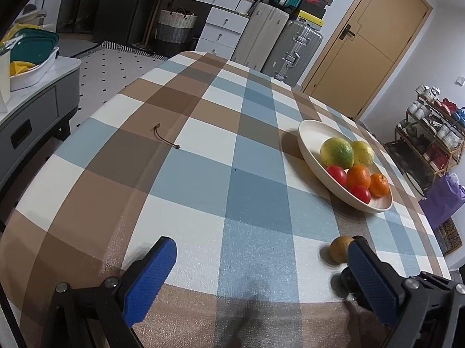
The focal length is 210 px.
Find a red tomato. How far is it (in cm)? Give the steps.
Pixel: (337, 172)
Edges: (330, 165), (346, 181)
Apparent size = √((346 − 330)² + (181 − 165)²) = 23 px
Actual size ≈ 2.9 cm
Distance from the camera = focal length × actual size / apparent size = 210 × 2.9 / 23 = 26.5 cm
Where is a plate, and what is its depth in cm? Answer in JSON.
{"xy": [314, 133], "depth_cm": 35.2}
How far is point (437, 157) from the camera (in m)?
1.167
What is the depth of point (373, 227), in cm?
25.9
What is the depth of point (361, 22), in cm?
163.5
